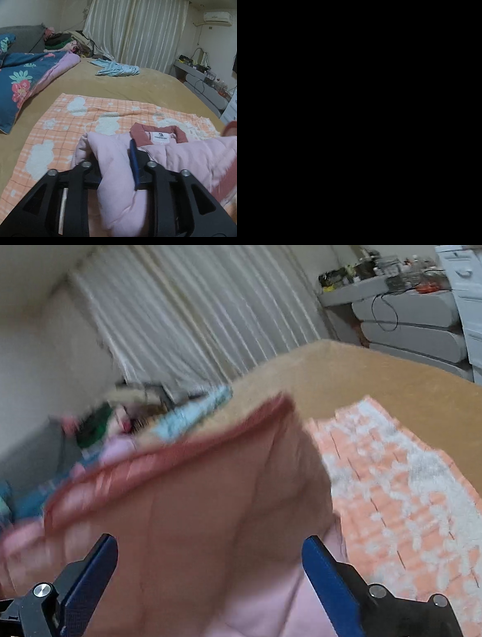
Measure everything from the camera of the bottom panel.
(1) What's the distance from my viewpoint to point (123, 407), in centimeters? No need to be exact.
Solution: about 216 cm
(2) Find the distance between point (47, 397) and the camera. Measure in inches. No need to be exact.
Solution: about 83 in
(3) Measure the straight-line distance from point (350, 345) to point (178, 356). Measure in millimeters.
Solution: about 1945 mm
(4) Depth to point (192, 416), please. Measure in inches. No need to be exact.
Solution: about 47 in
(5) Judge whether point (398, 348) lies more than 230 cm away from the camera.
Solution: nope
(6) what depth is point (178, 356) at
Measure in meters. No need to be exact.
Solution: about 2.57 m
